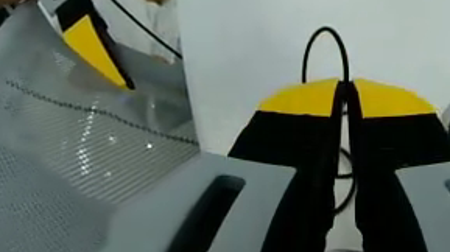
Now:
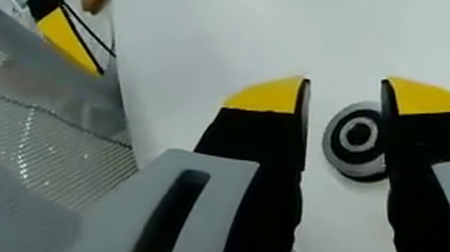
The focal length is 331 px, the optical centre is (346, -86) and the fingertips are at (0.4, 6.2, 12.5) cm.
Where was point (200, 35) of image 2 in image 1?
[267, 23]
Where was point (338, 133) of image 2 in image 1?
out of view
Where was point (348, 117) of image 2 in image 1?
out of view
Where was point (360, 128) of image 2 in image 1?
out of view
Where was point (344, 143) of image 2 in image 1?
out of view
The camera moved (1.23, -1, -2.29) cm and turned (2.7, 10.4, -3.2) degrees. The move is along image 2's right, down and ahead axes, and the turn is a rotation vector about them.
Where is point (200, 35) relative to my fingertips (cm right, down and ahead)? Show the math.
In image 1: (267, 23)
Lens distortion: too large to triangulate
Depth ≈ 28.1 cm
Right of the camera ≈ -14.1 cm
Down from the camera ≈ 11.6 cm
Offset = (right, down, depth) - fingertips = (-14.1, 11.6, 28.1) - (0.4, 6.2, 12.5) = (-14.5, 5.4, 15.6) cm
Between the fingers? no
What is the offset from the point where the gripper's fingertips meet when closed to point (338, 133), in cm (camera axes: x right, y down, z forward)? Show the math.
In image 1: out of view, so can't triangulate
Depth ≈ 13.9 cm
Right of the camera ≈ -0.4 cm
Down from the camera ≈ 10.9 cm
Offset = (right, down, depth) - fingertips = (-0.4, 10.9, 13.9) - (0.4, 6.2, 12.5) = (-0.8, 4.7, 1.4) cm
Between the fingers? no
